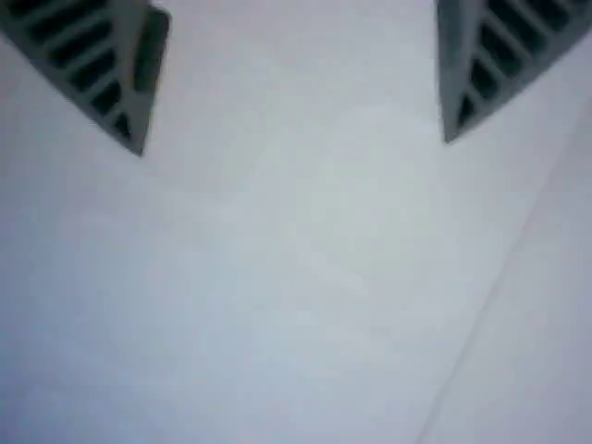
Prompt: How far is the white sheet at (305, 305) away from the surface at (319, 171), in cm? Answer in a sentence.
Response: I get 8.7 cm.

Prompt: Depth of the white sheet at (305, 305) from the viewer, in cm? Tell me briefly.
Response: 23.6 cm or so.

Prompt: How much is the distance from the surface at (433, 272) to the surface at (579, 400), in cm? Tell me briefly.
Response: About 11.0 cm apart.

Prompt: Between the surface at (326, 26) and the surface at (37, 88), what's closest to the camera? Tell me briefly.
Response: The surface at (37, 88), it seems.

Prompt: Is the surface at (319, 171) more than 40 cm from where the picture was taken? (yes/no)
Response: No

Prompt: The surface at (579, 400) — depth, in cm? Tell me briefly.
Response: Approximately 24.3 cm.

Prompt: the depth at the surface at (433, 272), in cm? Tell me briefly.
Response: 25.8 cm from the camera.

